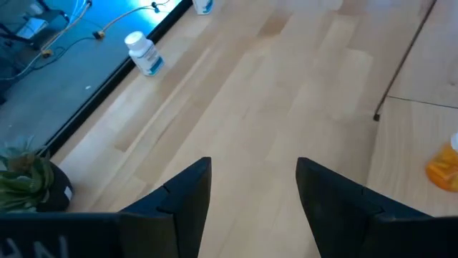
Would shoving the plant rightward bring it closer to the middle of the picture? yes
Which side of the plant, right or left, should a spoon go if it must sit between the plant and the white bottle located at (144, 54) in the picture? right
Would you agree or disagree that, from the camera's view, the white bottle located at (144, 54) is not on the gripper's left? disagree
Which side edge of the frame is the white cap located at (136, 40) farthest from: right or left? right
